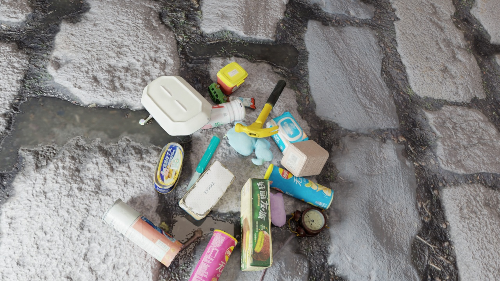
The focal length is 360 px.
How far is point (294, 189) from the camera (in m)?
1.07
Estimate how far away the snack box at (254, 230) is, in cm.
100.1
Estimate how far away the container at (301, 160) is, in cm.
110.8
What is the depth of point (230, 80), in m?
1.17
